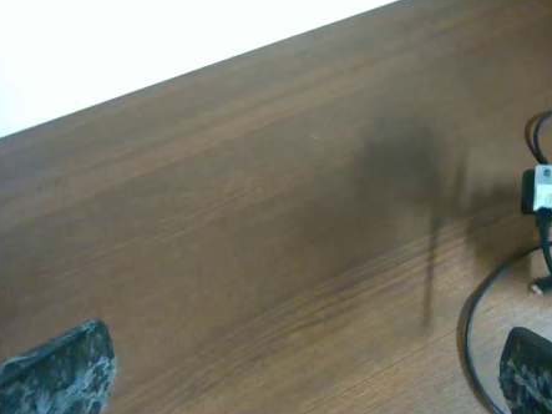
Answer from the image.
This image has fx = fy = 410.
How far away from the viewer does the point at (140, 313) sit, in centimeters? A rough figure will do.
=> It's about 45 centimeters away.
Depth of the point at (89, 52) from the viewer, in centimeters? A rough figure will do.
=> It's 54 centimeters away.
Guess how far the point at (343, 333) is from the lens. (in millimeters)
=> About 417 millimeters.
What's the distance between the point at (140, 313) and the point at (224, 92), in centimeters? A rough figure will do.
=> I get 32 centimeters.
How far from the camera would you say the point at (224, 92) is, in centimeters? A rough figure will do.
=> Maybe 60 centimeters.
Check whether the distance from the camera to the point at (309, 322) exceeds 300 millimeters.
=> yes
